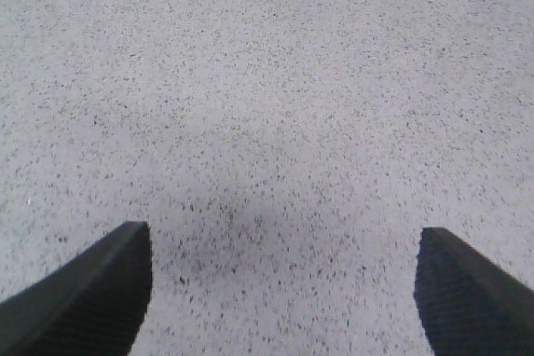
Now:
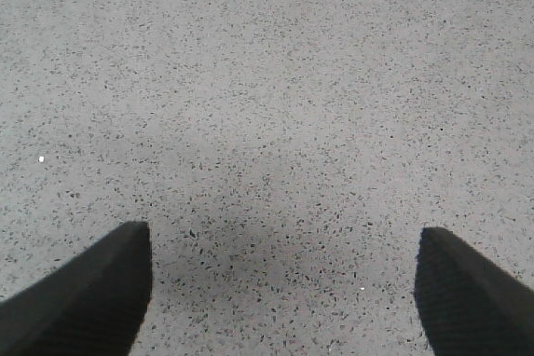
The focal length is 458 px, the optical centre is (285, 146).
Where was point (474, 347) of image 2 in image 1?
on the gripper
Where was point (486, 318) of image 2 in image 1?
on the gripper
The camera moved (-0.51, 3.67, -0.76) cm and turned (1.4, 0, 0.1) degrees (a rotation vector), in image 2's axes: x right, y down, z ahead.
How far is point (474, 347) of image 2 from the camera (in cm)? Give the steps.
Match in image 1: it moves with the camera, so can't triangulate
Depth ≈ 8.8 cm
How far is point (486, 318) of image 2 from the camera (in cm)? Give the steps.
Match in image 1: it moves with the camera, so can't triangulate
Depth ≈ 8.3 cm
